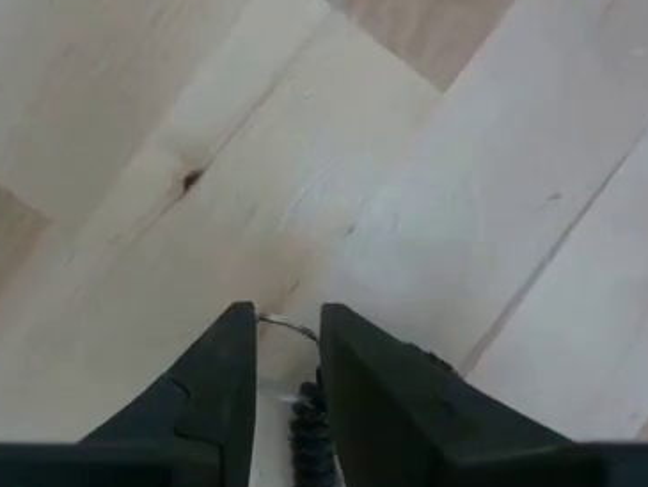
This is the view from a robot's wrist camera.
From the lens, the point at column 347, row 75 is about 0.125 m away.
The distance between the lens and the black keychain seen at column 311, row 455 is 0.127 m.
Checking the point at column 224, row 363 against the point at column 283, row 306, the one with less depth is the point at column 224, row 363.
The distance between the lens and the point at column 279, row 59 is 0.122 m.
